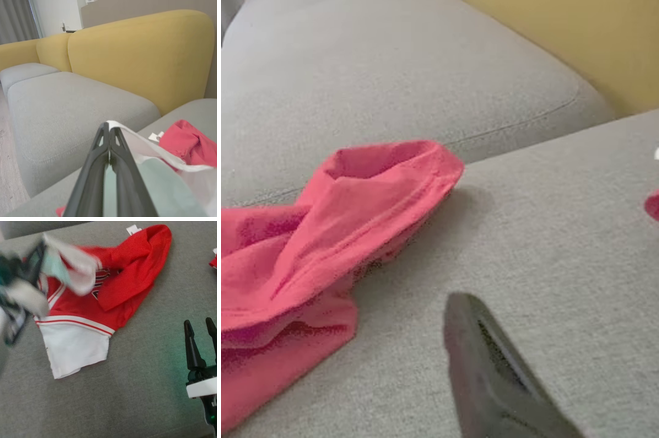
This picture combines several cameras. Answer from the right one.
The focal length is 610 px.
range to pixel [570, 258] ... 28.7cm
viewer distance to the garment at [264, 255] ... 27.2cm
farther from lens, pixel [658, 140] or pixel [392, 359] ... Pixel [658, 140]
pixel [342, 212] depth from viewpoint ... 28.4cm
